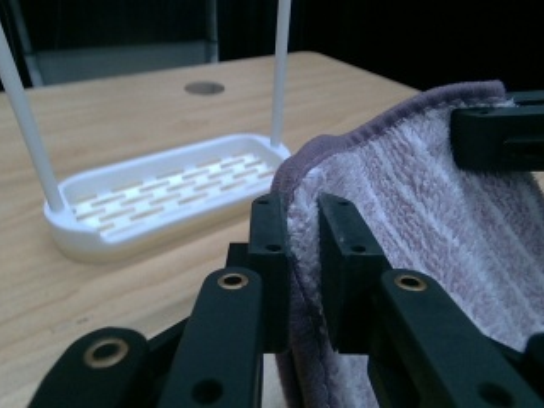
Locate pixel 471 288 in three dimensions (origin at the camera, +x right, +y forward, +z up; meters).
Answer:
(0.063, 0.117, -0.027)

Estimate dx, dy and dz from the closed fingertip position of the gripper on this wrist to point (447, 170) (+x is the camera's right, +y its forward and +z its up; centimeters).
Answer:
(5.7, 2.2, 2.0)

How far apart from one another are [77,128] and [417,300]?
36.2 centimetres

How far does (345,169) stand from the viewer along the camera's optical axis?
0.11 m

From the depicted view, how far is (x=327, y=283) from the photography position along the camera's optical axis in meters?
0.09

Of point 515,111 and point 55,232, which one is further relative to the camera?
point 55,232

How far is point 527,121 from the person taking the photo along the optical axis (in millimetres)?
118

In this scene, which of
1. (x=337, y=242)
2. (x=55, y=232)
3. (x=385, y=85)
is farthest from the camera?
(x=385, y=85)

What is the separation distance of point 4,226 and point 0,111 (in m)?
0.20

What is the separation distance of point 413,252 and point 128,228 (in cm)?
16.1

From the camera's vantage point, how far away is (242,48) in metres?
2.28

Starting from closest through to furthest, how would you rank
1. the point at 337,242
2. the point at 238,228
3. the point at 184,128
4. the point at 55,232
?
1. the point at 337,242
2. the point at 55,232
3. the point at 238,228
4. the point at 184,128

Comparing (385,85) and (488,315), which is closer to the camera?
(488,315)

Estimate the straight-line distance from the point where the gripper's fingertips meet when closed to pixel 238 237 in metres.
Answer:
0.13

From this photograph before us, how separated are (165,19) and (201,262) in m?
2.01

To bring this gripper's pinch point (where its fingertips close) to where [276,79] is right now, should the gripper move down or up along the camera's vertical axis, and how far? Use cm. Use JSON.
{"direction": "up", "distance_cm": 9.4}

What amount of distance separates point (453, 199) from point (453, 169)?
0.49 inches

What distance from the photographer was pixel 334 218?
0.291 feet

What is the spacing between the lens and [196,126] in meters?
0.36

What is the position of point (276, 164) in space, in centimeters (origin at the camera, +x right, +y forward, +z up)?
(0.3, 27.7, 3.0)

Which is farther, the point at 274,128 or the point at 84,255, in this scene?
the point at 274,128

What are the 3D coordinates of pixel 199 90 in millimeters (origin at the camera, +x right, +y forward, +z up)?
(-88, 444, 137)

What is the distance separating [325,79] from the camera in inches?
20.47

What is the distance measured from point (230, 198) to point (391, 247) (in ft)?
0.49

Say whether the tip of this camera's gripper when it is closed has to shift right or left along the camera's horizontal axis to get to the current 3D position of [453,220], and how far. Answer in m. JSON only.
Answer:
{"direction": "right", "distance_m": 0.055}

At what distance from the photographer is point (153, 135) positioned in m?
0.34

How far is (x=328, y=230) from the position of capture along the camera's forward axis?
3.37 inches
